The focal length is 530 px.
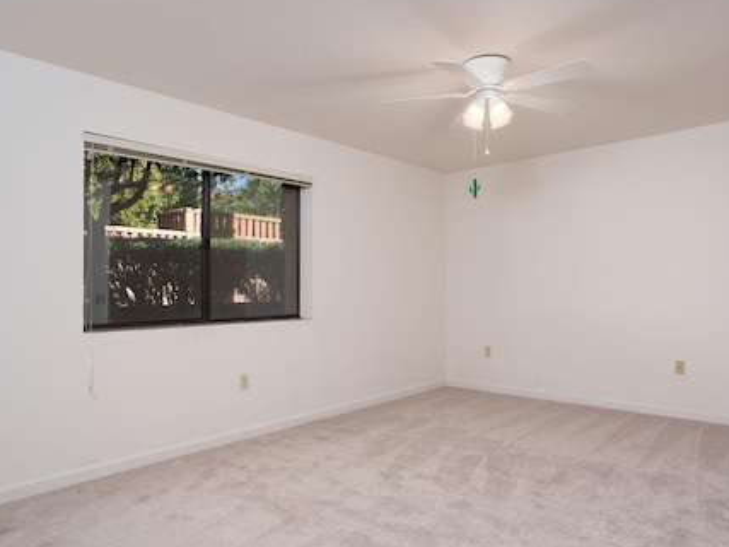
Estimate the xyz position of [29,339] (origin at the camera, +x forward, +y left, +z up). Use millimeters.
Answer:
(2929, 1765, -352)

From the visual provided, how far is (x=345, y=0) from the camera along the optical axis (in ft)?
7.59

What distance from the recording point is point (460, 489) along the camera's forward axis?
277 centimetres

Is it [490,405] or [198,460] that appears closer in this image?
[198,460]

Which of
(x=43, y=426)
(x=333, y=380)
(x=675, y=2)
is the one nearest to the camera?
(x=675, y=2)

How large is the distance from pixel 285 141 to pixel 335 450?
2337 mm

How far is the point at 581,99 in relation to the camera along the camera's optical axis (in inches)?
135

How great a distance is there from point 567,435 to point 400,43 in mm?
2842

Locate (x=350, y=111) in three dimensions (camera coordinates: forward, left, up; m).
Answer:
(3.73, 0.09, 1.11)

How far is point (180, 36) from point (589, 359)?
4.01 meters

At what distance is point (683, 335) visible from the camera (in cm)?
414

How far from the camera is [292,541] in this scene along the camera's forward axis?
2267mm

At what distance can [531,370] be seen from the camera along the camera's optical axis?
199 inches

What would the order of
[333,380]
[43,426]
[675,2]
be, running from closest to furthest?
1. [675,2]
2. [43,426]
3. [333,380]

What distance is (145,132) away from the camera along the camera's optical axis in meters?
3.42

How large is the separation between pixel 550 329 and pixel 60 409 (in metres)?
3.93

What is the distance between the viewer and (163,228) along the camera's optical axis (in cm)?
364

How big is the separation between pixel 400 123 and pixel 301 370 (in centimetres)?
205

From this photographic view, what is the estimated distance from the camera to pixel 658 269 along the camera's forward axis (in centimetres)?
429

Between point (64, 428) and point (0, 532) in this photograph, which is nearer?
point (0, 532)

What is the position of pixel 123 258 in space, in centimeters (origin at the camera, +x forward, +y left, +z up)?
(343, 150, 9)

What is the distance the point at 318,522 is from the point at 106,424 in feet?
4.99
